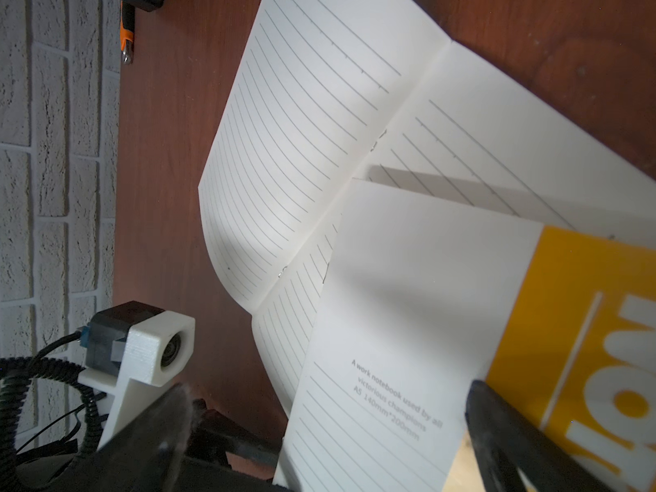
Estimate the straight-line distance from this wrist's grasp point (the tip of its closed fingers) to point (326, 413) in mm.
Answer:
68

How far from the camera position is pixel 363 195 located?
0.135m

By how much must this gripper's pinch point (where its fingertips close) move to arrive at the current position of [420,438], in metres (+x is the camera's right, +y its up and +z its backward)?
(0.038, -0.028, -0.024)

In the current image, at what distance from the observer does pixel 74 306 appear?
559 millimetres

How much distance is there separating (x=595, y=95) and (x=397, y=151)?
6.6 cm

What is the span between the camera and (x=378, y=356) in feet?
0.435

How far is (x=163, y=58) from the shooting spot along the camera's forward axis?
0.329m

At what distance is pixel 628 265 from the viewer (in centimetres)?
7.9

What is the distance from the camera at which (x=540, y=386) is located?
3.65 inches

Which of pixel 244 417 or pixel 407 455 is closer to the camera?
pixel 407 455

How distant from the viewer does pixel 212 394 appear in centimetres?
26.2

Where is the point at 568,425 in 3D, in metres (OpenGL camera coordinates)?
(0.076, -0.053, -0.087)

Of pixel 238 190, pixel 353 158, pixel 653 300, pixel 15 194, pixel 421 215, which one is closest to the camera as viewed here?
pixel 653 300

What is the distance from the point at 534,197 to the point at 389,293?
66 mm

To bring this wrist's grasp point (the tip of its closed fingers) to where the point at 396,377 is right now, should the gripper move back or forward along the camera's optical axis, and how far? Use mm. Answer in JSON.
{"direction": "forward", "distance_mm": 31}

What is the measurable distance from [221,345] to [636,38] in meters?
0.287

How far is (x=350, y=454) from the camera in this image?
0.467ft

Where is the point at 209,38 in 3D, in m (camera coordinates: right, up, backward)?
(-0.108, 0.178, -0.250)

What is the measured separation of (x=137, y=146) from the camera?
40.2 centimetres

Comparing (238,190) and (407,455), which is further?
(238,190)

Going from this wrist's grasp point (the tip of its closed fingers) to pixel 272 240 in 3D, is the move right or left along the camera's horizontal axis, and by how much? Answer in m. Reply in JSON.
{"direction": "left", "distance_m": 0.038}

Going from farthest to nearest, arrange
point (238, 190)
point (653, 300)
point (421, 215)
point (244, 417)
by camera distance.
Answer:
point (244, 417) > point (238, 190) > point (421, 215) > point (653, 300)

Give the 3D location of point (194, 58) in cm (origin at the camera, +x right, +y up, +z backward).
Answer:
(-13.2, 17.4, -27.2)

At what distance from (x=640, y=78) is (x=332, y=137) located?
109 mm

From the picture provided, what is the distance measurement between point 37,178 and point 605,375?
724 mm

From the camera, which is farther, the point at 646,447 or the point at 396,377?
the point at 396,377

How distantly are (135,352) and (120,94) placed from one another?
0.488 m
